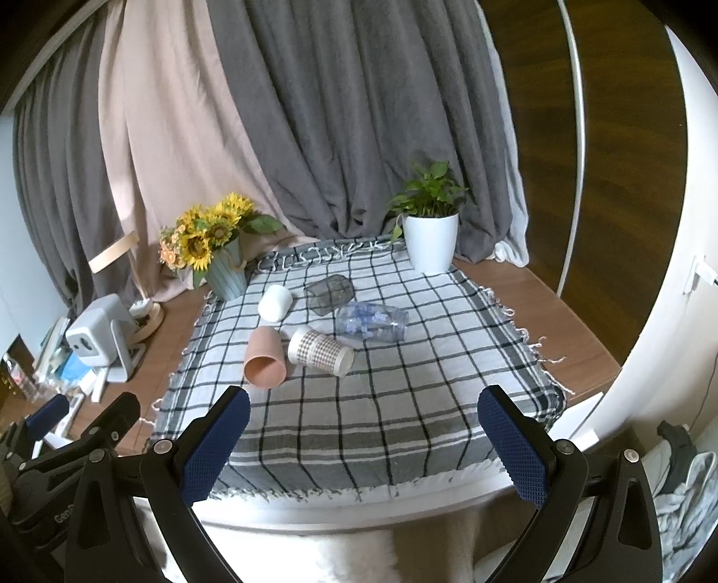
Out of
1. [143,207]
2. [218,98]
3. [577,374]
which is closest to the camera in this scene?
[577,374]

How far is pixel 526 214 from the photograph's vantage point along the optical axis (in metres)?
0.611

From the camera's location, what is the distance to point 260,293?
72.0cm

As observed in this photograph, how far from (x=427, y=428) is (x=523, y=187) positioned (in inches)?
24.94

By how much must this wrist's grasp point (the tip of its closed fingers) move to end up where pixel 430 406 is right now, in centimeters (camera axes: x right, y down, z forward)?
(9.8, 10.9, 25.3)

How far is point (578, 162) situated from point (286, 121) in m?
0.674

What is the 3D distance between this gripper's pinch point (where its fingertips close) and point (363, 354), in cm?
36.6

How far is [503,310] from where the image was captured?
0.532 metres

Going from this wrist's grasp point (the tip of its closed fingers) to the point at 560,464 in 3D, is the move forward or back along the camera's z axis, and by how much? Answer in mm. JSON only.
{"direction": "back", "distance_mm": 74}

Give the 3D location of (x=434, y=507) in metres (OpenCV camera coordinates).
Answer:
(0.167, 0.469, 0.509)

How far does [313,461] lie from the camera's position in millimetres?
339

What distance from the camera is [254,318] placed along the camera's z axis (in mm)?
625

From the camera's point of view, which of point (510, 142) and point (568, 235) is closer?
point (568, 235)

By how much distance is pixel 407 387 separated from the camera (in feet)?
1.376

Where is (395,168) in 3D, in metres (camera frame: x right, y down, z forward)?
(0.092, -0.396, 0.713)

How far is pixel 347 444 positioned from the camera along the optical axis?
35.0cm

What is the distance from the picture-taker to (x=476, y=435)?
0.337 m

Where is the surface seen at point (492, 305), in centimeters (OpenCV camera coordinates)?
(27.7, -0.6, 54.5)

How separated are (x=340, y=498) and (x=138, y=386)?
52.2 cm

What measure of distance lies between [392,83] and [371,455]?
79.1 cm

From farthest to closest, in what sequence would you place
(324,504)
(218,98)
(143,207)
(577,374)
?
1. (143,207)
2. (218,98)
3. (324,504)
4. (577,374)

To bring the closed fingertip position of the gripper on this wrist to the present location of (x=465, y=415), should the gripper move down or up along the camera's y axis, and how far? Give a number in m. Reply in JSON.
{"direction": "down", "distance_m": 0.119}

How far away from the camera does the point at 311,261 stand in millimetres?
813

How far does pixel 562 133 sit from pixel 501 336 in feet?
1.516

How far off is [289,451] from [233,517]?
0.470m

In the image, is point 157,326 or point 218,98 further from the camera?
point 157,326

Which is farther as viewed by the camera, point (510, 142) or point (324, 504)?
point (510, 142)
